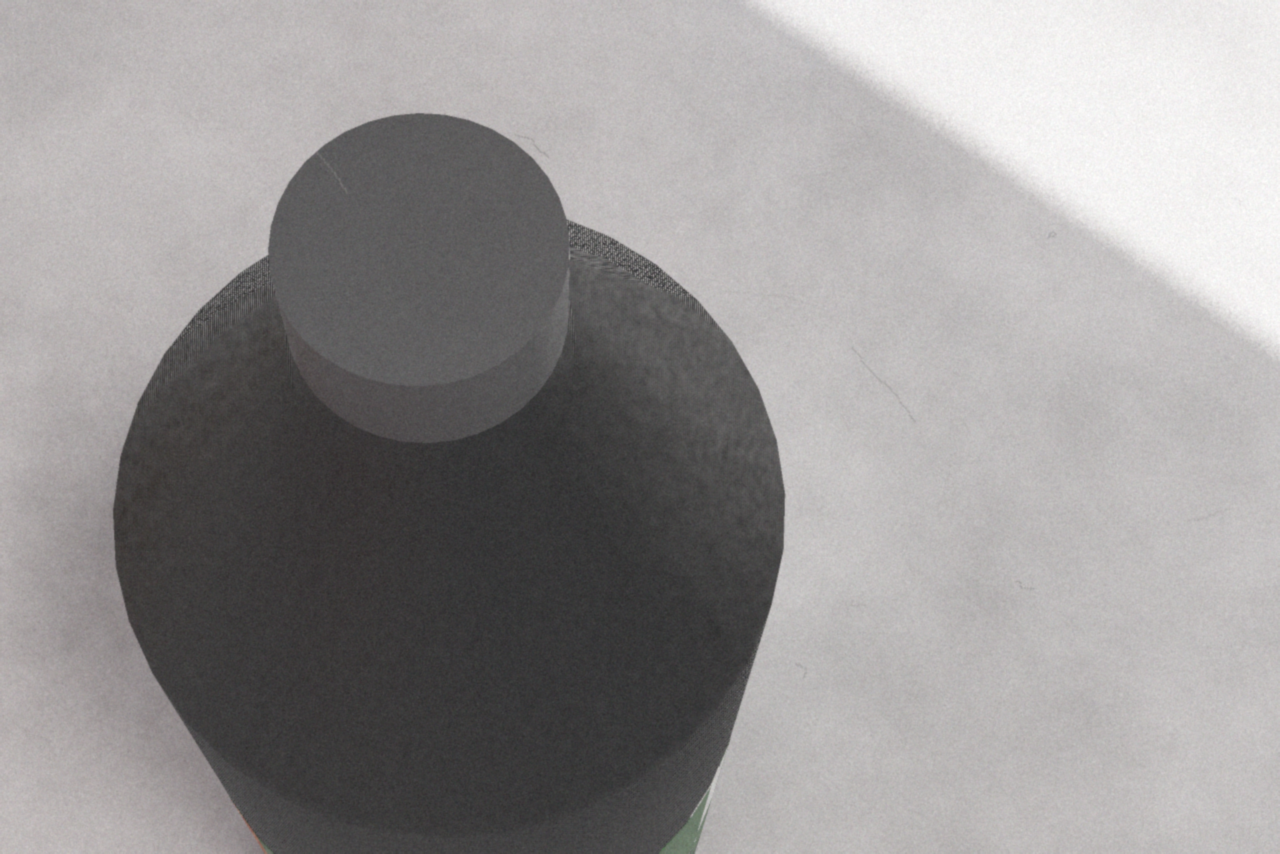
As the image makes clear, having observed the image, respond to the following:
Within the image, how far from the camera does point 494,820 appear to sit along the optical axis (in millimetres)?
288

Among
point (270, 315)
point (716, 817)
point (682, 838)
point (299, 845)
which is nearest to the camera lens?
point (270, 315)

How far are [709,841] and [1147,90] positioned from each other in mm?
225

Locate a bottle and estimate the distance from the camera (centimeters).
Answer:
[451, 518], 25.4 centimeters

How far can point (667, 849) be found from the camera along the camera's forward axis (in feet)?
1.223

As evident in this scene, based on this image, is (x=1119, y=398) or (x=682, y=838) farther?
(x=1119, y=398)

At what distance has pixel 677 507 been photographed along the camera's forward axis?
0.278 meters

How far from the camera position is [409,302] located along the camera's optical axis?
0.753 ft

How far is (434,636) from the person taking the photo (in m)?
0.266

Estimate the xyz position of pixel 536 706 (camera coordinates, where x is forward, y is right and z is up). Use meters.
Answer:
(0.277, -0.012, -0.033)

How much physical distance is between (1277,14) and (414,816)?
0.404 metres

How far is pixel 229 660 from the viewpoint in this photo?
0.281m

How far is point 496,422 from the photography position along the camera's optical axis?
24.1 cm

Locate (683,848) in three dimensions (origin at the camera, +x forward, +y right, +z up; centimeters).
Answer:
(39.8, 0.7, -7.2)

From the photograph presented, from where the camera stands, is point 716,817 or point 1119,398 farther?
point 1119,398

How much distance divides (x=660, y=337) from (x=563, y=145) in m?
0.308

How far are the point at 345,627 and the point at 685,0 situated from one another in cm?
36.2

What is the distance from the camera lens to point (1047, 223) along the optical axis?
0.582 metres
